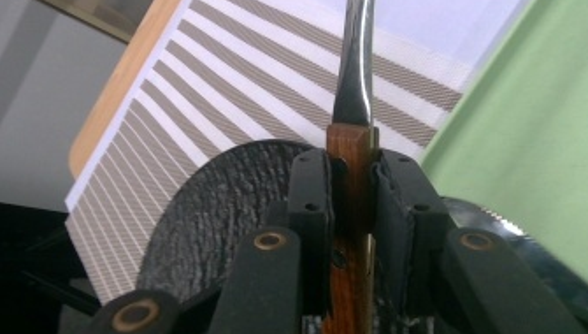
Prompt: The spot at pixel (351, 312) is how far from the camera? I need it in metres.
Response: 0.099 metres

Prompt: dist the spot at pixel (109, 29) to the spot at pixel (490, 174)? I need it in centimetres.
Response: 141.9 centimetres

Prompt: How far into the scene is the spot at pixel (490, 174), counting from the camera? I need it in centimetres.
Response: 17.3 centimetres

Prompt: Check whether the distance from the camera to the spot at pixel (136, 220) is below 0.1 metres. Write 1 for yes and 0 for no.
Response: 0

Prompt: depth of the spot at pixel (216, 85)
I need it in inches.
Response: 12.3 inches

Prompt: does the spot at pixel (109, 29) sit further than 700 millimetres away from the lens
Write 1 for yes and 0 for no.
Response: 1

